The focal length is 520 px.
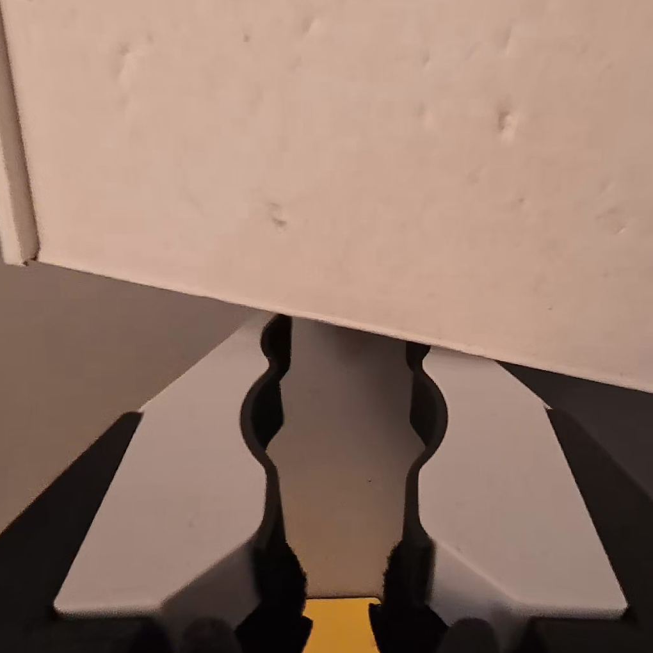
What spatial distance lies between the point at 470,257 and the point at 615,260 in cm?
2.5

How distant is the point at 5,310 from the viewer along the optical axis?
194mm

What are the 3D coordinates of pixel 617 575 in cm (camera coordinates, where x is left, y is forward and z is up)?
(-3.7, 6.3, -3.2)

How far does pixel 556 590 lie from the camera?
6.1 centimetres

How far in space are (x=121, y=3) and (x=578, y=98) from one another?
75 mm

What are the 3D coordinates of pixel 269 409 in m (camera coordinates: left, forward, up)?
(0.011, 0.105, -0.017)

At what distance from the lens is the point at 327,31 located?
0.275 feet

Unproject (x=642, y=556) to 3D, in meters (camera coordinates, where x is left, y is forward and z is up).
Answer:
(-0.042, 0.065, -0.031)

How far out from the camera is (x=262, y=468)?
0.268 ft

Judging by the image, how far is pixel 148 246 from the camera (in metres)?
0.108

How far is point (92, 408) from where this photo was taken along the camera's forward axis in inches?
8.12

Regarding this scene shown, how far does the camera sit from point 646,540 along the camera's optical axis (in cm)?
6.7

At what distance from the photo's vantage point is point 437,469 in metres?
0.080

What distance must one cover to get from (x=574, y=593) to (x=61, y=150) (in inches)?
4.44

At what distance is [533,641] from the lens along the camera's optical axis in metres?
0.058
